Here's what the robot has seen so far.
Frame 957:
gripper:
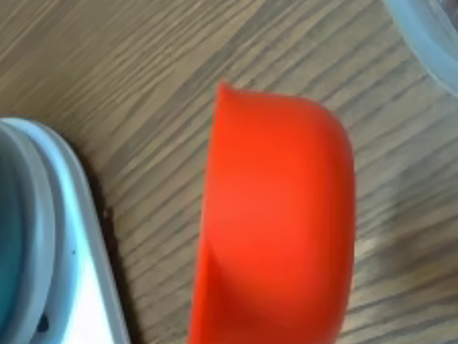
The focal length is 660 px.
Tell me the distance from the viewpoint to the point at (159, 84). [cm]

33.2 centimetres

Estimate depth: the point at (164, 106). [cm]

32.8 centimetres

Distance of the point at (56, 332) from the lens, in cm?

31.0 centimetres

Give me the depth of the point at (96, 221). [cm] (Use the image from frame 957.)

32.4 centimetres

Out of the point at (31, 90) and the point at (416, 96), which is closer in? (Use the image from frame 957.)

The point at (416, 96)

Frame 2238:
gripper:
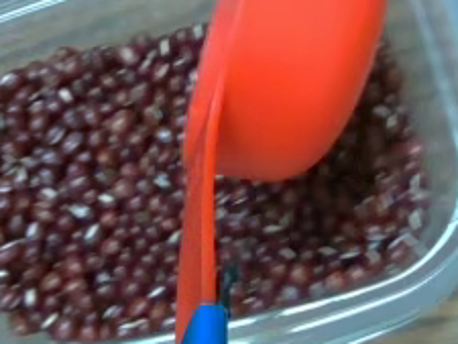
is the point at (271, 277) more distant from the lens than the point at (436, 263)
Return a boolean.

True

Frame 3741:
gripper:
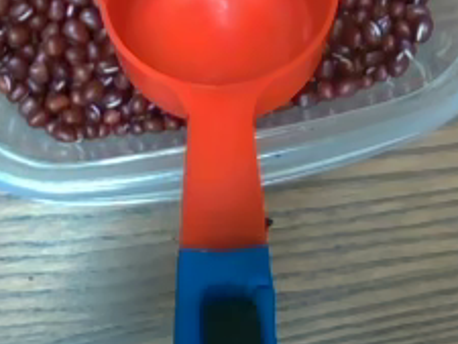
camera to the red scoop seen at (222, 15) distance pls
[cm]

20.6 centimetres

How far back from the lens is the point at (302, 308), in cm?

24.6 centimetres

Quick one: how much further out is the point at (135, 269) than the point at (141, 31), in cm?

4.4 centimetres

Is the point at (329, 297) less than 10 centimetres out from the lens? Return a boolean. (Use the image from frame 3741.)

False

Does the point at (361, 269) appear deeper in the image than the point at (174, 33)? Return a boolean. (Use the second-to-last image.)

False

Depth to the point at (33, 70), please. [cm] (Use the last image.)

20.2 centimetres

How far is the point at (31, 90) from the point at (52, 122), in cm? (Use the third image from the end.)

3.3 centimetres

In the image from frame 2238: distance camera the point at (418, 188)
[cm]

18.7 centimetres

